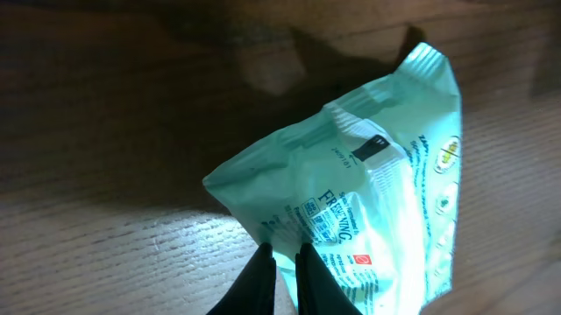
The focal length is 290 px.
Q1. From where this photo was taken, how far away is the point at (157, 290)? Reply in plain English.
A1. The point at (157, 290) has a depth from the camera of 105 mm.

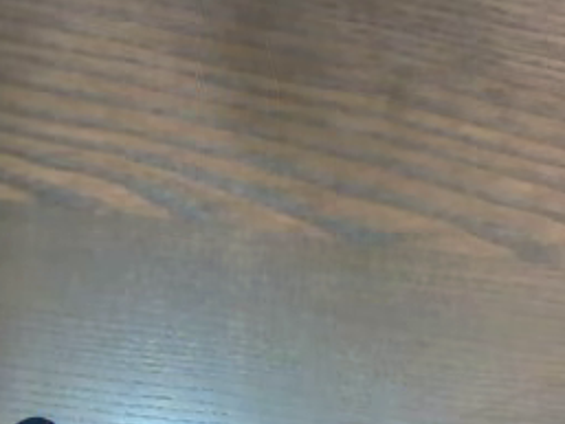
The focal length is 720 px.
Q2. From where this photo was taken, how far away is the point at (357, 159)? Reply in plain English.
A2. The point at (357, 159) has a depth from the camera of 333 mm.

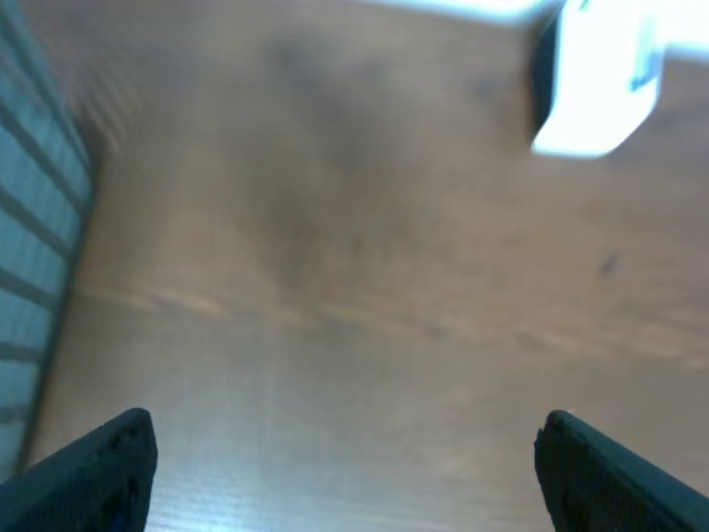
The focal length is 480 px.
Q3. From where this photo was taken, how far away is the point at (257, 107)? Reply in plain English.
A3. The point at (257, 107) has a depth from the camera of 444 mm.

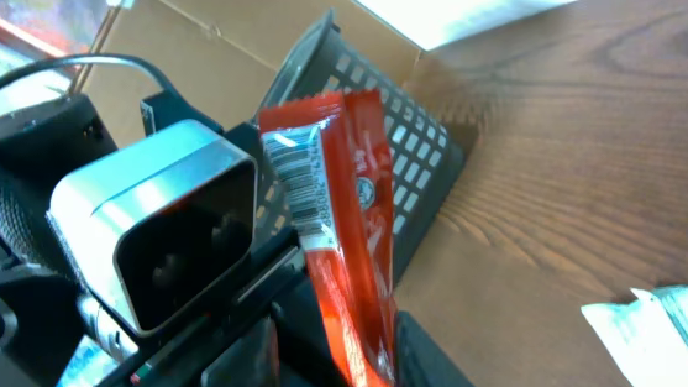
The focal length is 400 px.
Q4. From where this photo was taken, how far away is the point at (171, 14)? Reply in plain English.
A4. The point at (171, 14) has a depth from the camera of 846 mm.

